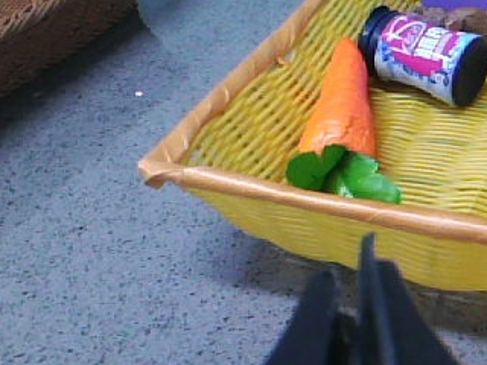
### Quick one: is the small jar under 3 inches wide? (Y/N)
Y

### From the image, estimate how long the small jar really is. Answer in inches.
3.4 inches

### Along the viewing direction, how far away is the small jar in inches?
18.9 inches

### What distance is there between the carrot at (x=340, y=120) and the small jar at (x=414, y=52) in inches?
4.0 inches

